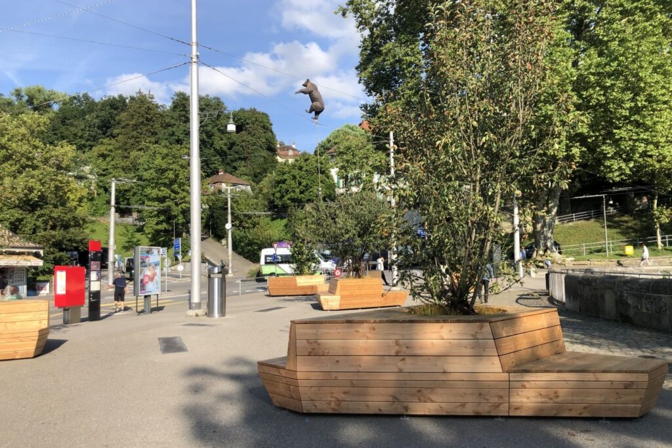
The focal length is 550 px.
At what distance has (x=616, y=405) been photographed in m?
4.73

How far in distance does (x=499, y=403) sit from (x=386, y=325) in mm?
1184

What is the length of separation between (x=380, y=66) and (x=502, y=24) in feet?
74.3

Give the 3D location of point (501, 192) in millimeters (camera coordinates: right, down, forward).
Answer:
(1963, -373, 6539)

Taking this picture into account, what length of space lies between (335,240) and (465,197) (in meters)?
13.8

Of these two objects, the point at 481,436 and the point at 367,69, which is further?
the point at 367,69

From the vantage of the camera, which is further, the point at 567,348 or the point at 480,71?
the point at 567,348

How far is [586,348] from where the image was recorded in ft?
28.1

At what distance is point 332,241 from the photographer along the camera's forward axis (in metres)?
20.2

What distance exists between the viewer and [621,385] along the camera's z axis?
4691mm

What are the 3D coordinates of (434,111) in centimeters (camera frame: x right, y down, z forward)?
(127, -146, 712)

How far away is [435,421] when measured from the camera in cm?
489

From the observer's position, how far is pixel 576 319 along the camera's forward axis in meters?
12.5

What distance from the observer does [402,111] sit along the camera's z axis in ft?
24.7

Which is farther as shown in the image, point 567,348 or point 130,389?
point 567,348

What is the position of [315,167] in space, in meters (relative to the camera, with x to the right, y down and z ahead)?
(-2.61, -7.13, 69.75)

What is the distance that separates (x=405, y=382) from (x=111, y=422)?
9.08 feet

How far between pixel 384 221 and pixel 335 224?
1341 centimetres

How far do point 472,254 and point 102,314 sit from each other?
1606cm

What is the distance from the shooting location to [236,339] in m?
10.1

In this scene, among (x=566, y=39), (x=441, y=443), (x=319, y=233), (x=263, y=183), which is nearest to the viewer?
(x=441, y=443)

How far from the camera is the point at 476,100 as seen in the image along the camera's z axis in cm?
671

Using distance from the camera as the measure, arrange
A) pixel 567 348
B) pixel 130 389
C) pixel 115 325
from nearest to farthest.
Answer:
pixel 130 389 < pixel 567 348 < pixel 115 325
